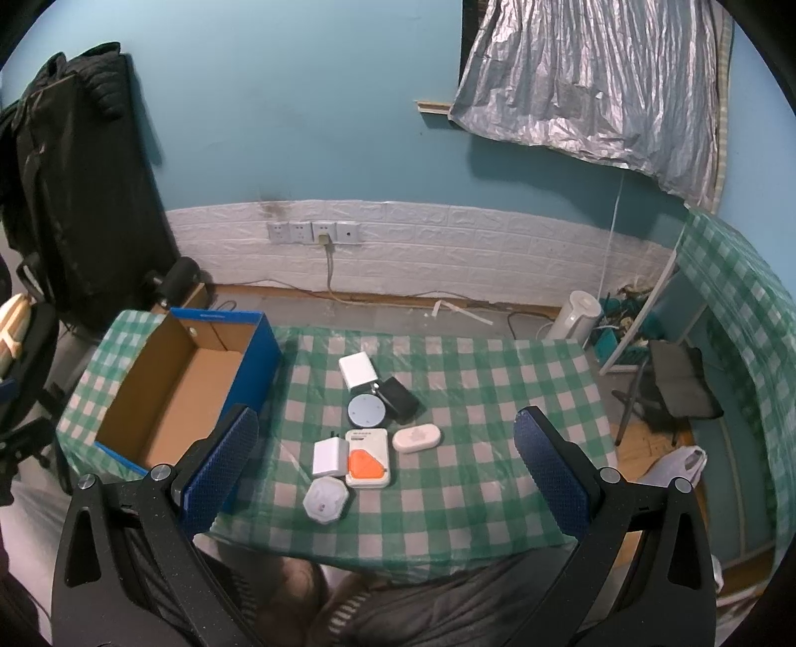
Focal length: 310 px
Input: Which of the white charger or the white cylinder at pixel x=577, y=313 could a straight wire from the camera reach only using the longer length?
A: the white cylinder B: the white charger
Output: A
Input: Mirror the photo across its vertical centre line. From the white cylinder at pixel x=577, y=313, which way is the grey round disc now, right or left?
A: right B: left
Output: A
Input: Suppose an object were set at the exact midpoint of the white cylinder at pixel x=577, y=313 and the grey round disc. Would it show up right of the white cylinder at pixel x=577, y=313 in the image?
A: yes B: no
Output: B
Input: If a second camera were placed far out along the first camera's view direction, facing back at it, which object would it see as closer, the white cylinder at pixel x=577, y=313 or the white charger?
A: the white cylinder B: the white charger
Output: A
